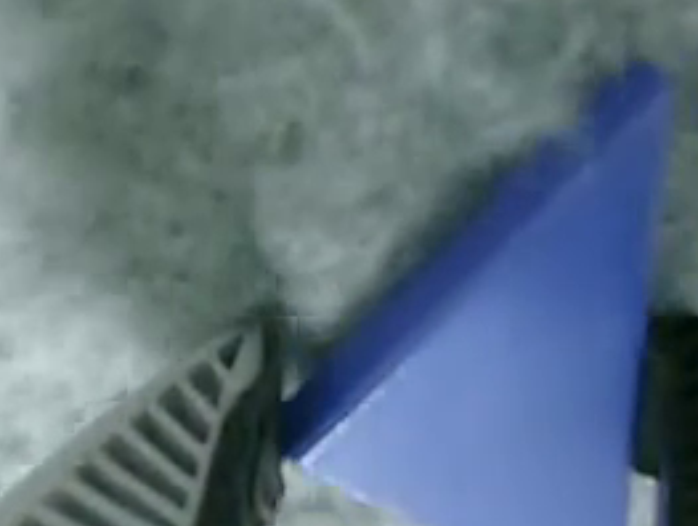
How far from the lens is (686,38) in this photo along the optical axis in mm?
116

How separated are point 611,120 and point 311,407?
44mm

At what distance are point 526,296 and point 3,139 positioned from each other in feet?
0.178

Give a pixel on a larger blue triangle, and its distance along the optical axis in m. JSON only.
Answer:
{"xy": [505, 378], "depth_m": 0.126}

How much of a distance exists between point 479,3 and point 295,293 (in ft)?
0.127

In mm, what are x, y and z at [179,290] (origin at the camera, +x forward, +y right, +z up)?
(132, -18, -3)

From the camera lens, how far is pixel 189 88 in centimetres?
11.8

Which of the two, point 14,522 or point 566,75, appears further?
point 566,75

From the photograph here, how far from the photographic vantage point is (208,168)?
123 millimetres

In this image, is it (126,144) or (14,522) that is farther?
(126,144)

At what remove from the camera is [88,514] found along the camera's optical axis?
9.7cm

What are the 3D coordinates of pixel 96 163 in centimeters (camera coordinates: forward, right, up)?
(12.2, -2.5, 1.0)

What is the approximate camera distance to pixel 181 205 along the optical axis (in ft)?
0.412

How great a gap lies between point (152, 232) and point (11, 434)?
0.107 feet

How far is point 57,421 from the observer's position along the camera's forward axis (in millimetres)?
142

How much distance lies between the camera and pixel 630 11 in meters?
0.114

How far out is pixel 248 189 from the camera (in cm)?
12.5
